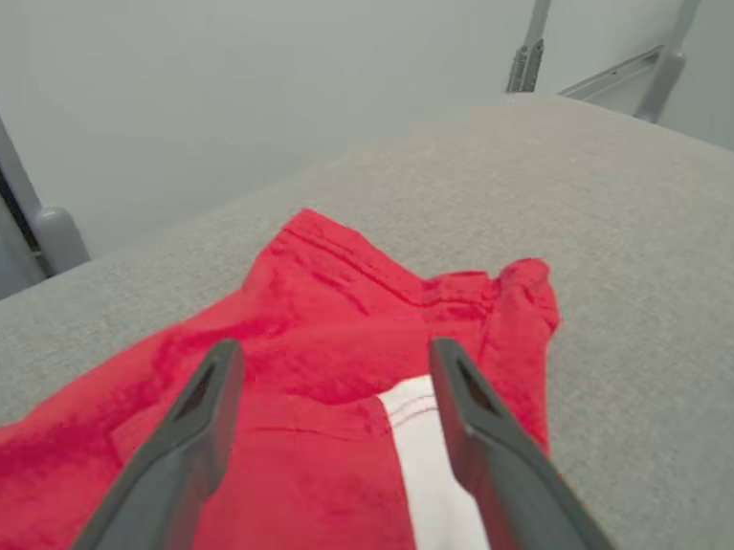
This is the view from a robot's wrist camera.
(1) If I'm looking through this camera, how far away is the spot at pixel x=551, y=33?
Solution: around 112.2 centimeters
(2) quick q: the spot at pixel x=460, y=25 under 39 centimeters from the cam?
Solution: nope
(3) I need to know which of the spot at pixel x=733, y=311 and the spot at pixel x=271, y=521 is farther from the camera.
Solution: the spot at pixel x=733, y=311
